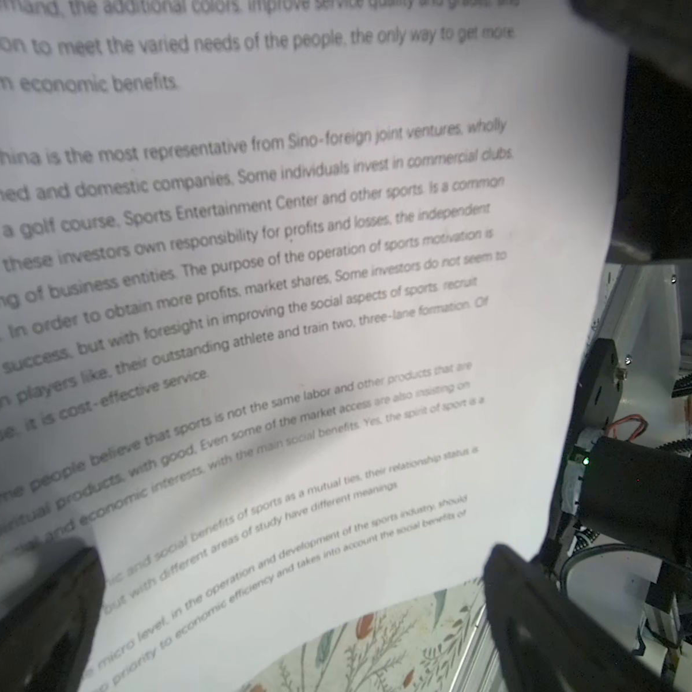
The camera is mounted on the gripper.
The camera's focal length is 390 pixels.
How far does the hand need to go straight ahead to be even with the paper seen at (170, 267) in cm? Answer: 2.9 cm
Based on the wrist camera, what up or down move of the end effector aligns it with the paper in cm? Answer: up 6.2 cm
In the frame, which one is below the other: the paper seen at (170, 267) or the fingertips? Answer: the fingertips
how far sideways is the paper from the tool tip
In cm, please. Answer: left 2.8 cm
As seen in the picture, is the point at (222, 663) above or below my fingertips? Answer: below
